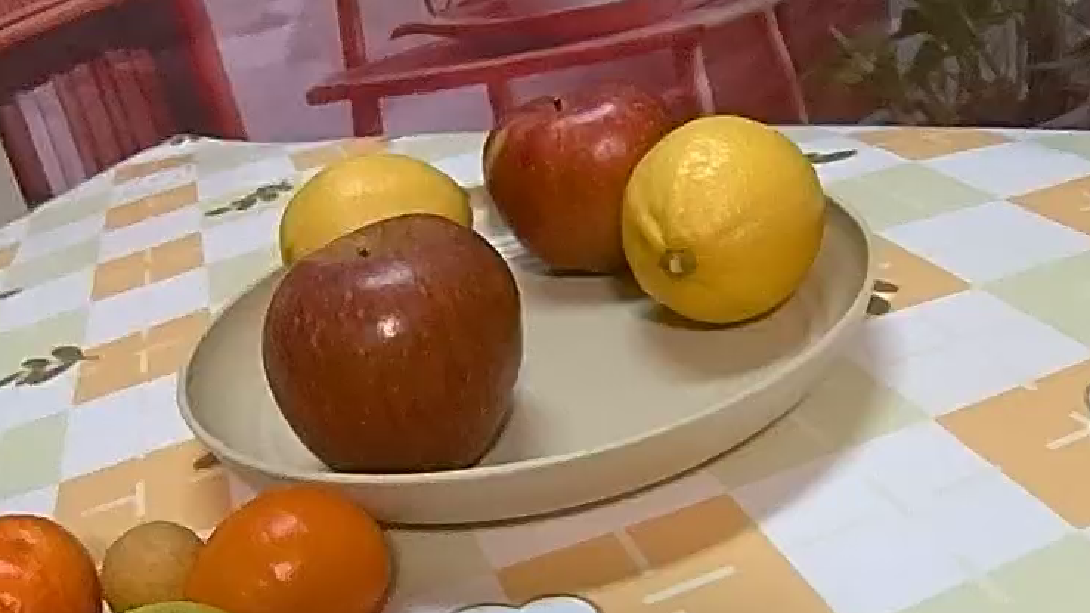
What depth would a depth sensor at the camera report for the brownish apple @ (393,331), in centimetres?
Approximately 23.6 centimetres
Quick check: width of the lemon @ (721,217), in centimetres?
Approximately 5.3 centimetres
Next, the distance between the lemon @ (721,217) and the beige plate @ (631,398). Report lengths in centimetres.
Approximately 5.2 centimetres
